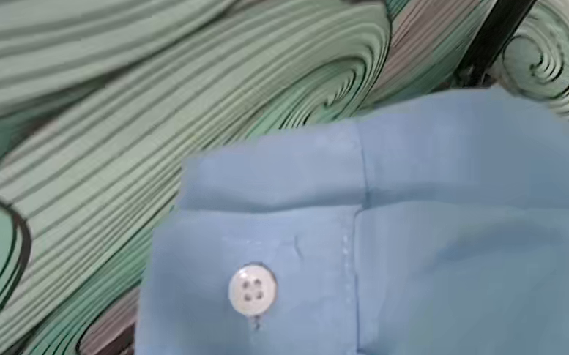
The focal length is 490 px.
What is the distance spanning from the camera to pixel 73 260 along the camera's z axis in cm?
30.6

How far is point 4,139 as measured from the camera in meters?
0.213

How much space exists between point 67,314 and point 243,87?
0.179 meters

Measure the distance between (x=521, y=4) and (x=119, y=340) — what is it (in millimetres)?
482

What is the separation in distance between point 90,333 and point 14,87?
0.245 metres

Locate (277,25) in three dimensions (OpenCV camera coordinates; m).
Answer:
(0.001, -0.072, 0.273)

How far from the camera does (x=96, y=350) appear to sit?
41.9 centimetres

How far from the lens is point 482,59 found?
0.568m

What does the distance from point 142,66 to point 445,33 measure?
33.1 centimetres

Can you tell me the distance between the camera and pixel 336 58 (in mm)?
350

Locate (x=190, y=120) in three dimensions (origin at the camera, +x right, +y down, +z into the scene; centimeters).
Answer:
(-4.4, -2.6, 28.4)

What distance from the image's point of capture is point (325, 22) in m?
0.303

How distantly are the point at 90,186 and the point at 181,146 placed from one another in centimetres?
5.1

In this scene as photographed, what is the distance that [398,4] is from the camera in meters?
0.349

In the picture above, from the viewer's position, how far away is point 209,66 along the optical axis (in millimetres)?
259

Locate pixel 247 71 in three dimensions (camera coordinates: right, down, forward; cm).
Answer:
(-1.5, -5.1, 28.4)

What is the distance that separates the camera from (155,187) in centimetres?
31.1
